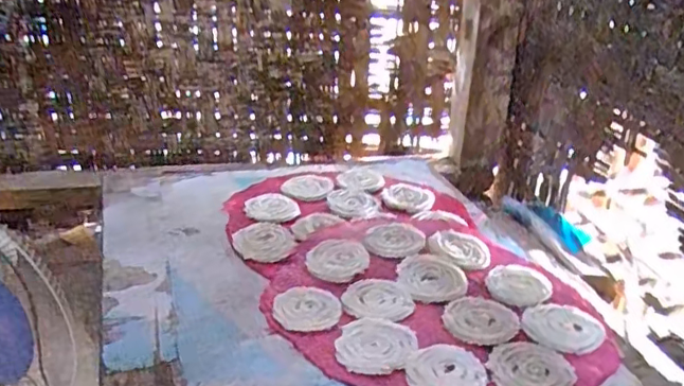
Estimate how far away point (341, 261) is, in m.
0.755
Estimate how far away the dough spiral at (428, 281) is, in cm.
73.7
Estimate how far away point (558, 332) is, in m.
0.666
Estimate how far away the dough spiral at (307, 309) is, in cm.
67.8
